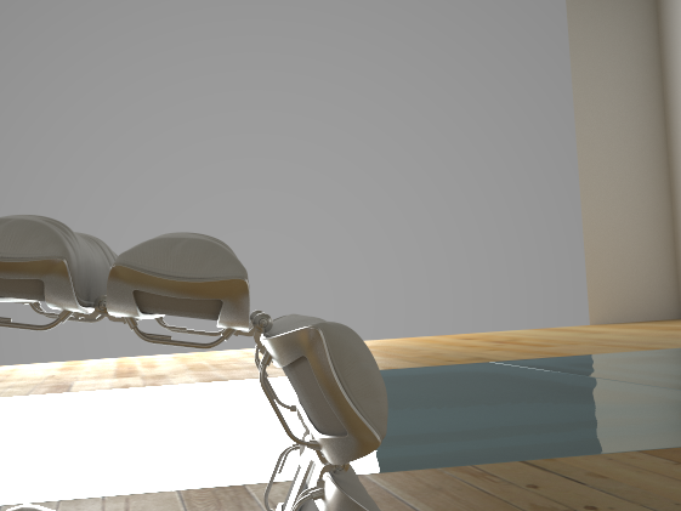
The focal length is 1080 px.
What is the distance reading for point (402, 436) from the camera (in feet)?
7.86

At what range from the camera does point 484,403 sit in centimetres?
296

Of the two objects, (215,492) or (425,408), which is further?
(425,408)

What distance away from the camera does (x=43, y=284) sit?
948 mm

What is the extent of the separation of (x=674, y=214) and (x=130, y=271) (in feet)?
23.2

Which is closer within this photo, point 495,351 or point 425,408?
point 425,408

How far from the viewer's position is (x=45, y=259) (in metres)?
0.92

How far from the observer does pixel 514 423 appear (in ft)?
8.28

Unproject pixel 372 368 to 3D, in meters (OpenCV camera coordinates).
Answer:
(0.03, 0.10, 0.97)

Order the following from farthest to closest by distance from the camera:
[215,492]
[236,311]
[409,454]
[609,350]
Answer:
[609,350]
[409,454]
[215,492]
[236,311]

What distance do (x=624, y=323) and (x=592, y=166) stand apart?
42.5 inches

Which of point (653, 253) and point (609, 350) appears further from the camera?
point (653, 253)

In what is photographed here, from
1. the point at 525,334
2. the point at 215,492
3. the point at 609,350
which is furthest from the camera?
the point at 525,334

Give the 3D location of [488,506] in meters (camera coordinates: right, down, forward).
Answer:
(0.22, 0.37, 1.60)

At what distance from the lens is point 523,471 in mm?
1876

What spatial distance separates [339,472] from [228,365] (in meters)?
4.26

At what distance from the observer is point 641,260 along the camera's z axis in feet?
24.7

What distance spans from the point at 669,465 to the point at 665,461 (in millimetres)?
38

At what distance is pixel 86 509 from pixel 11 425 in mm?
1450

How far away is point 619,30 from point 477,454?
6035 millimetres

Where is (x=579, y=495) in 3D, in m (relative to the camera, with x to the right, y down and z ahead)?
(0.36, 0.36, 1.64)

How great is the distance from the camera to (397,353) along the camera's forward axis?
5.46m

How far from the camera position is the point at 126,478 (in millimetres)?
2009
